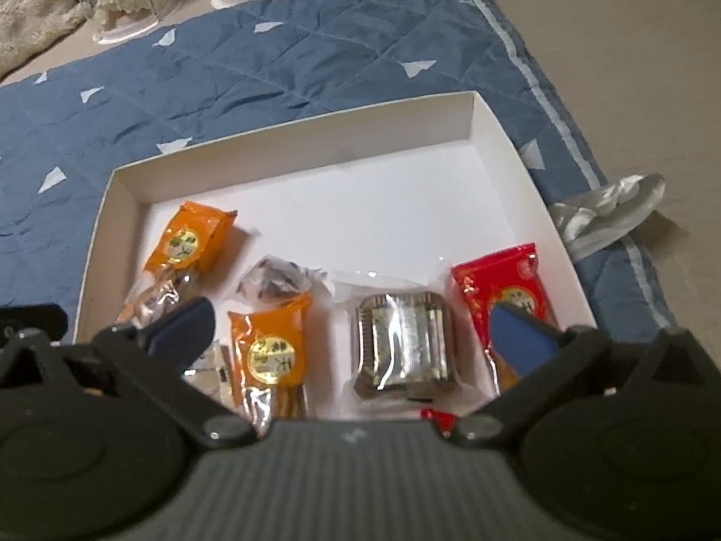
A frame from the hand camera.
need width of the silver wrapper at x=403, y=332 about 5.3 centimetres
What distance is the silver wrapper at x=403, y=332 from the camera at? about 23.0 centimetres
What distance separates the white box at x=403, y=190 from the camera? about 33.9 centimetres
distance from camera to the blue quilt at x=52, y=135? about 46.9 centimetres
